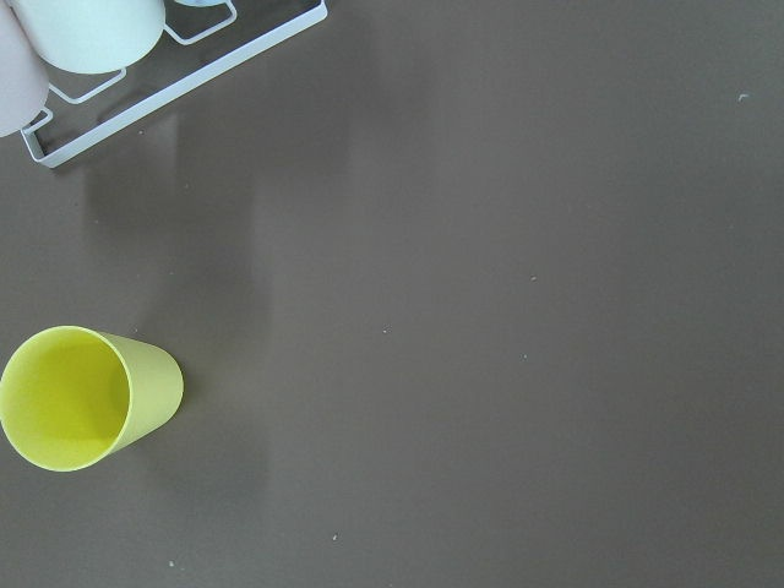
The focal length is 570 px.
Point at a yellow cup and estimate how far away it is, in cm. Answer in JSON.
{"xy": [85, 397], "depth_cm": 36.0}
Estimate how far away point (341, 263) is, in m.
0.380
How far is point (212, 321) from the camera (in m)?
0.385
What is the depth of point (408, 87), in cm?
38.6
